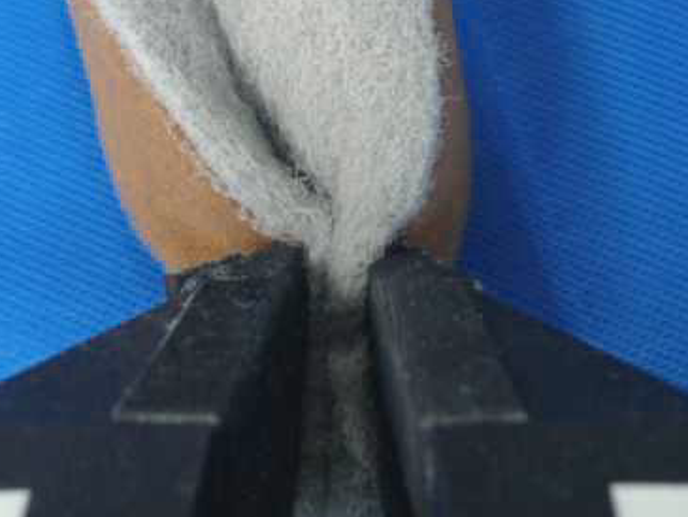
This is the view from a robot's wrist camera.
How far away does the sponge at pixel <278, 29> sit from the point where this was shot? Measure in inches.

6.2 in.

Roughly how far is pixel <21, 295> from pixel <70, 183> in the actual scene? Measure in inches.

~0.7 in

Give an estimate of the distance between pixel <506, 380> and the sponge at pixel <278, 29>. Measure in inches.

roughly 3.1 in

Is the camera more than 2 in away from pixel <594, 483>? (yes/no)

Yes.

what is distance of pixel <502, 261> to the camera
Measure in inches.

7.4 in.

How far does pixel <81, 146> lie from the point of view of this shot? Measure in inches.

Looks like 7.5 in.

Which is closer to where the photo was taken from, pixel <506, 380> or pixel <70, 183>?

I'd say pixel <506, 380>.

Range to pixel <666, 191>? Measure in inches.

About 7.5 in from the camera.

